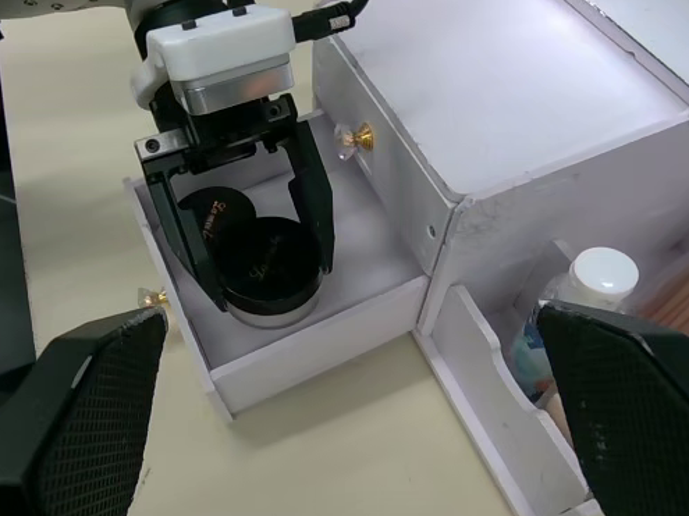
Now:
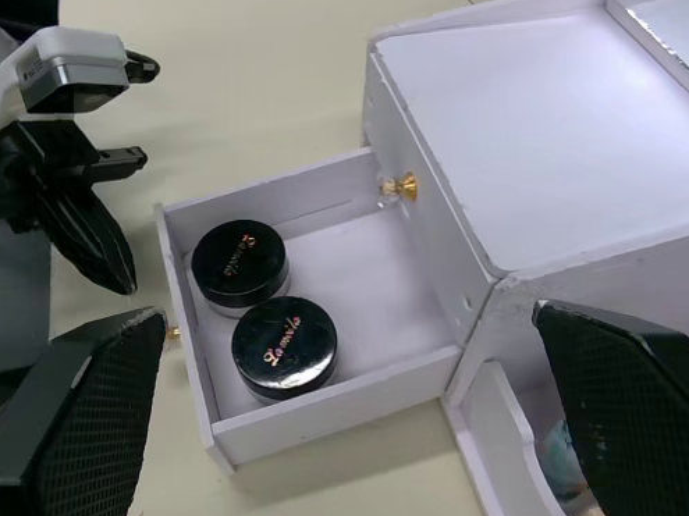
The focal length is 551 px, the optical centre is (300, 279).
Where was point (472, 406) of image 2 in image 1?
[442, 331]
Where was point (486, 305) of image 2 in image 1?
[448, 229]
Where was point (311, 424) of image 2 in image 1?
[300, 364]
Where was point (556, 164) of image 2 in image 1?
[495, 101]
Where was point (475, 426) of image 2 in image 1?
[446, 349]
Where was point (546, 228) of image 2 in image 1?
[493, 155]
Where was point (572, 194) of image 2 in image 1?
[512, 125]
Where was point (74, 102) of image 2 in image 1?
moved
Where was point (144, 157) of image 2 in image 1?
moved
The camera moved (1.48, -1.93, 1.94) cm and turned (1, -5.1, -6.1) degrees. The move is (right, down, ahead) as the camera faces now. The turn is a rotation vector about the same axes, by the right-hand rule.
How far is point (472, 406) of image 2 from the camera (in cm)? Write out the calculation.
In image 1: (442, 331)
Lens distortion: small
With the camera's turn undone = (442, 331) rotated by (-1, 5.1, 6.1) degrees = (489, 360)
Disparity in y = 360 - 406 = -46 px
Pixels from centre = 360 - 279 = 81 px
Depth = (focal length * move down - pixels from centre * move ahead) / disparity = (551 * (-1.93) - 81 * 1.94) / (-46) = (-1063.43 - 157.14) / (-46) = -1220.57 / (-46) = 26.5 cm
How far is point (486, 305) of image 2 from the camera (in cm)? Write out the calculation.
In image 1: (448, 229)
Lens distortion: small
With the camera's turn undone = (448, 229) rotated by (-1, 5.1, 6.1) degrees = (506, 256)
Disparity in y = 256 - 305 = -49 px
Pixels from centre = 256 - 279 = -23 px
Depth = (focal length * move down - pixels from centre * move ahead) / disparity = (551 * (-1.93) - (-23) * 1.94) / (-49) = (-1063.43 - (-44.62)) / (-49) = -1018.81 / (-49) = 20.8 cm
